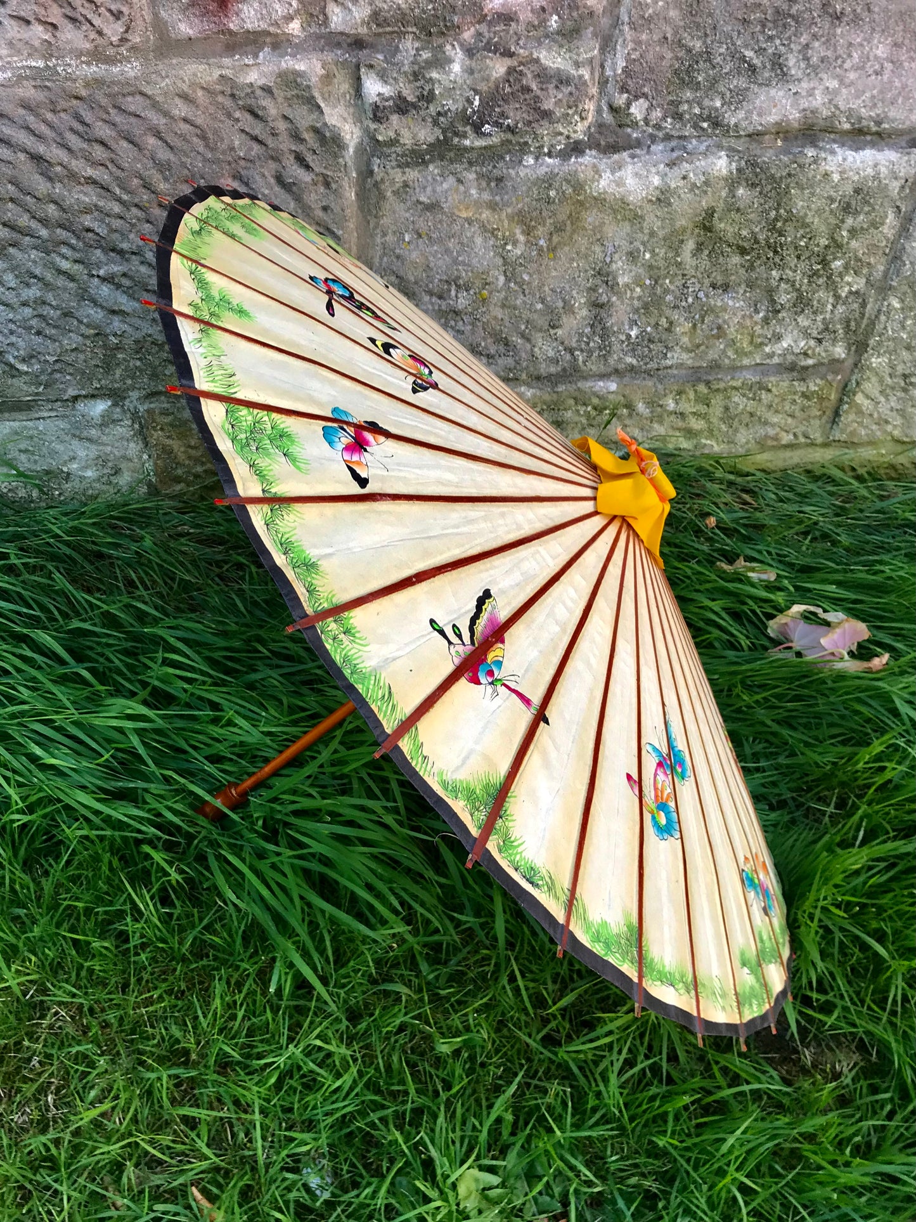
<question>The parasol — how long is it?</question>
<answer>Around 73.4 centimetres</answer>
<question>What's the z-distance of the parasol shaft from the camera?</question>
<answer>Around 114.1 centimetres</answer>
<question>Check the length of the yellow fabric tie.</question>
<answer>Around 11.8 centimetres</answer>
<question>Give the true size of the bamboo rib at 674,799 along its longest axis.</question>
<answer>Around 38.6 centimetres</answer>
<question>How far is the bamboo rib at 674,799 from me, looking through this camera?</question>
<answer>Around 89.3 centimetres</answer>
